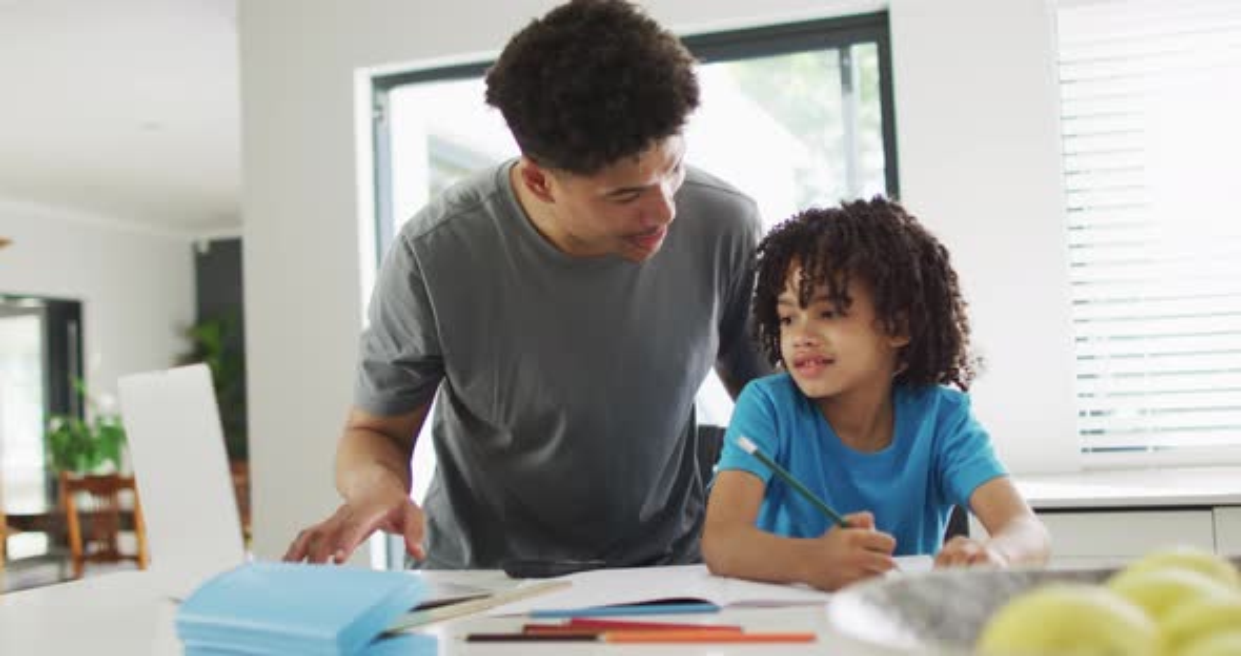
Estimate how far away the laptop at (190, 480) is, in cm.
132.2
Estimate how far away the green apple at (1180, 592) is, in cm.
50.9
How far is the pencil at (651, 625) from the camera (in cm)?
94.3
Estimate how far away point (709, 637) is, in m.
0.88
